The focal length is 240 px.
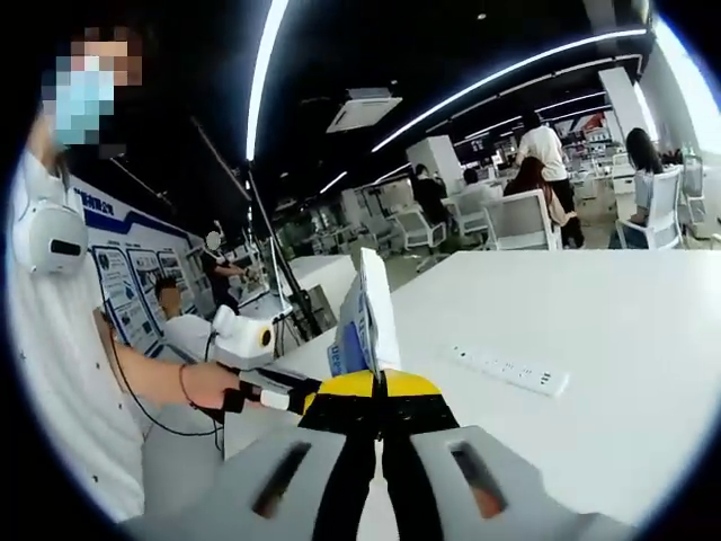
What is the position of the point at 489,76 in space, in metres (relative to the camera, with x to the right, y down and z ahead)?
(1.969, -3.187, 2.758)

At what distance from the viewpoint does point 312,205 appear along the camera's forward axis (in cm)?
538.3

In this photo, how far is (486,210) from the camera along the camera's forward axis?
5.071ft

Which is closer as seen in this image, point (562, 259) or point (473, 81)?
point (562, 259)

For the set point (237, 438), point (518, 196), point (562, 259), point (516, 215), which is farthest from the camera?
point (516, 215)

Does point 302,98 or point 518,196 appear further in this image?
point 302,98

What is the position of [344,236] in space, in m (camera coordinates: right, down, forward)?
(-0.713, -0.613, 5.542)

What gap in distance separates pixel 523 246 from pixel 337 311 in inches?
67.52

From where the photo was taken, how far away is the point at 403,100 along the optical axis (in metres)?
3.414

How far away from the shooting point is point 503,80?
321.1cm

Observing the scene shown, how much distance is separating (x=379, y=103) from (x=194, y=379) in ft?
11.712

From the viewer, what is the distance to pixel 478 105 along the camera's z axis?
4328 millimetres

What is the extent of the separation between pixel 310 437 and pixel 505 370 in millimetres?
440

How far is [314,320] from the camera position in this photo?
93.8cm

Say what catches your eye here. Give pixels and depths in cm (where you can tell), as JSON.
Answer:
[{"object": "white power strip", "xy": [507, 370], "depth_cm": 36.2}, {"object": "white shirt", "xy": [56, 372]}]

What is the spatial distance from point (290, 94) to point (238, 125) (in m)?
0.808

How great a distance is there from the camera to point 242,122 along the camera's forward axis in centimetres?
234.8

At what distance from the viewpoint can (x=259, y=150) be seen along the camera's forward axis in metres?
3.349
